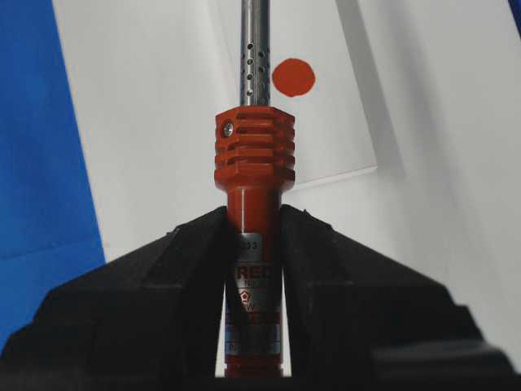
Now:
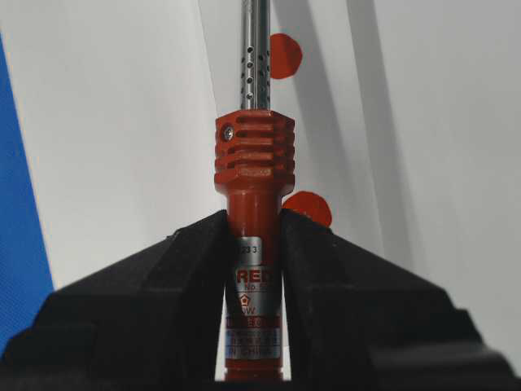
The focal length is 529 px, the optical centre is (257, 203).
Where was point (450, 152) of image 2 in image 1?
[412, 41]
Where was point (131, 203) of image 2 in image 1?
[152, 104]
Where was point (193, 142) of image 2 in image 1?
[202, 52]
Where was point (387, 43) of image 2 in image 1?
out of view
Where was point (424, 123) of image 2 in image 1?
[388, 21]
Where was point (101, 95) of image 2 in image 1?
[127, 24]
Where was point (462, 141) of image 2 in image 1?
[421, 32]
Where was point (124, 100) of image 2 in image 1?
[146, 26]
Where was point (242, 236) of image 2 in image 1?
moved
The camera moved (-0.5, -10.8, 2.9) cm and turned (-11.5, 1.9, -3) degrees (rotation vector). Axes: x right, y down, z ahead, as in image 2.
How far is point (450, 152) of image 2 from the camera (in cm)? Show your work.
Same point in image 1: (412, 41)
Lens distortion: small
Without the rotation = (412, 41) rotated by (11.5, -1.9, 3) degrees = (417, -73)
Shift in y = -73 − 152 = -225 px
Pixels from centre = -73 − 203 = -276 px
Depth = (focal length × move down − pixels from centre × move ahead) ÷ shift = (529 × (-10.8) − (-276) × 2.9) ÷ (-225) = (-5713.2 − (-800.4)) ÷ (-225) = -4912.8 ÷ (-225) = 21.8 cm
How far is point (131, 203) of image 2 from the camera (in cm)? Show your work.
Same point in image 1: (152, 104)
Lens distortion: small
Without the rotation = (152, 104) rotated by (11.5, -1.9, 3) degrees = (135, -19)
Shift in y = -19 − 203 = -222 px
Pixels from centre = -19 − 203 = -222 px
Depth = (focal length × move down − pixels from centre × move ahead) ÷ shift = (529 × (-10.8) − (-222) × 2.9) ÷ (-222) = (-5713.2 − (-643.8)) ÷ (-222) = -5069.4 ÷ (-222) = 22.8 cm
